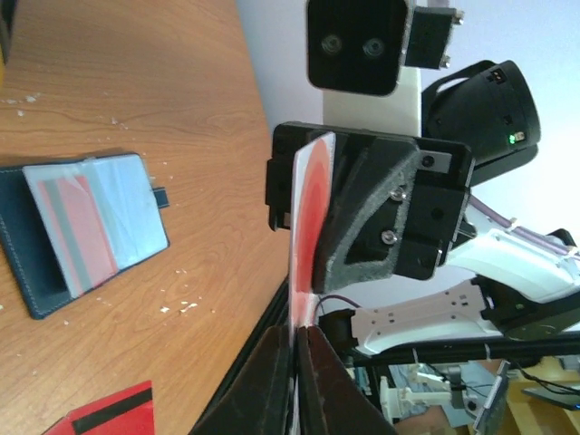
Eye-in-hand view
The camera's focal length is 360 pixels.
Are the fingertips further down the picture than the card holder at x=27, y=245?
Yes
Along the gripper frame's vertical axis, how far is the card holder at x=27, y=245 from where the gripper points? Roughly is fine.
Down: 4 centimeters
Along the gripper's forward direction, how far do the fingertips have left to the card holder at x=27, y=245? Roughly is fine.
13 centimeters
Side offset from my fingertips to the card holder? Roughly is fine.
Left: 18 centimeters
